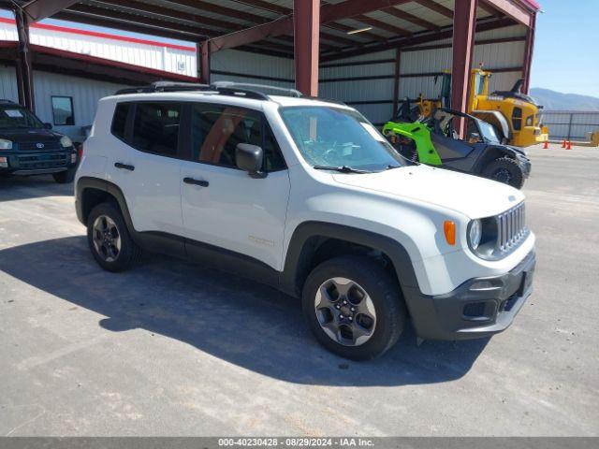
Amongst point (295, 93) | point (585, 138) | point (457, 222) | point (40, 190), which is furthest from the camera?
point (585, 138)

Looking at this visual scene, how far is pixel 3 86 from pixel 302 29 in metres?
12.4

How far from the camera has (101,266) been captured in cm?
525

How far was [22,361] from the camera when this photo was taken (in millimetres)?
3359

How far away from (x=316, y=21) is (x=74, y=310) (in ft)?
25.7

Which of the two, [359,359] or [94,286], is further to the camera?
[94,286]

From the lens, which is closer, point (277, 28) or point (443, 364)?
point (443, 364)

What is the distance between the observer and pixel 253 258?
3883mm

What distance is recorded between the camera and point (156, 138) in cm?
456

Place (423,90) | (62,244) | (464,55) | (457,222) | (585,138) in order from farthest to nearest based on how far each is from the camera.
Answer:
(585,138) > (423,90) > (464,55) > (62,244) > (457,222)

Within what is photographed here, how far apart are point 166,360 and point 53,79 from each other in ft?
59.9

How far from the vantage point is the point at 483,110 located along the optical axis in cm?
1773

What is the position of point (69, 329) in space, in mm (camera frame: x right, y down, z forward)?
(-1815, 832, 3846)

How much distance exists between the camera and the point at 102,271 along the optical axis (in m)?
5.21

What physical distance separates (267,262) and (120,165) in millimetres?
2007

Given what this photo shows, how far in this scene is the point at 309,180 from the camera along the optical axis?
138 inches

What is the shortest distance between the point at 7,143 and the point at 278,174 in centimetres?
880

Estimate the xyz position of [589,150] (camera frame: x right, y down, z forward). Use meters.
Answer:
(15.89, -4.08, 26.70)

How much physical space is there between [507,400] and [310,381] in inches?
48.5

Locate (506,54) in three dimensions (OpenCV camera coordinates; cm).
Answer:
(1038, -851, 2438)

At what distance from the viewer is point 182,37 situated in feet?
76.0

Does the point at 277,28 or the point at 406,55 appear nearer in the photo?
the point at 277,28

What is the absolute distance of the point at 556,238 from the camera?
7188mm
